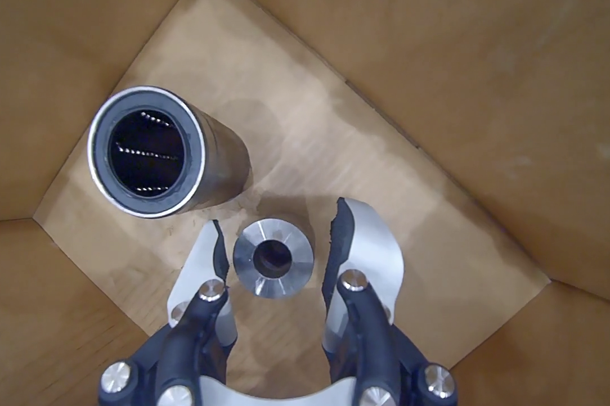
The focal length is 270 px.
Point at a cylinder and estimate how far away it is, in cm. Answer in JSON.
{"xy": [159, 157], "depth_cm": 13.0}
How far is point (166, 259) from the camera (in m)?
0.18
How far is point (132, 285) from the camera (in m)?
0.19
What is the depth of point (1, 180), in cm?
15.3
